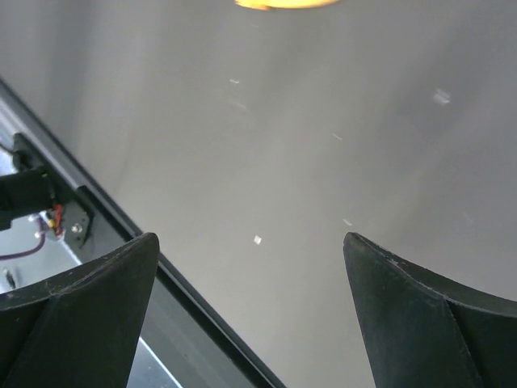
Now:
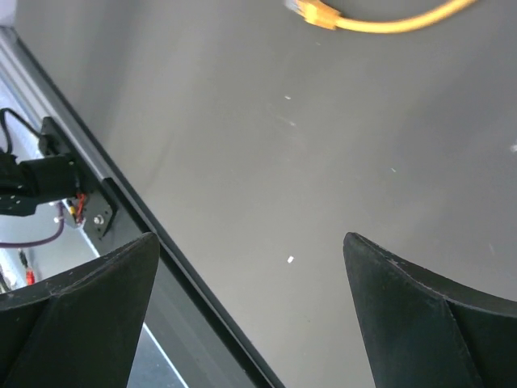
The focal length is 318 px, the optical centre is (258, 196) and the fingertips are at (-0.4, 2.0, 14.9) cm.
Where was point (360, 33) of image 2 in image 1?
[298, 10]
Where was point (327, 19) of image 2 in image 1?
[259, 1]
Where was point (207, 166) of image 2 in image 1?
[170, 160]
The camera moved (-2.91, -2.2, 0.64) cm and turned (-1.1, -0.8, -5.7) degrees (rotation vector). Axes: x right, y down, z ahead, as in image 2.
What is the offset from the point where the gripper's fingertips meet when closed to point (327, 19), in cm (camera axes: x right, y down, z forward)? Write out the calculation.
In image 1: (259, 1)
Lens distortion: small
Corrected for the turn = (259, 1) rotated by (1.1, 0.8, 5.7) degrees = (283, -6)
Parallax in x = 283 - 327 = -44 px
Pixels from centre = 283 - 258 = 25 px
Depth = (focal length · move right - pixels from centre · move ahead) / parallax = (318 · (-2.91) - 25 · 0.64) / (-44) = (-925.38 - 16) / (-44) = -941.38 / (-44) = 21.4 cm
Right of the camera ≈ 4.7 cm
Down from the camera ≈ -12.1 cm
From the fingertips = (right, down, depth) - fingertips = (4.7, -12.1, 21.4) - (-0.4, 2.0, 14.9) = (5.1, -14.1, 6.5) cm
Between the fingers? no
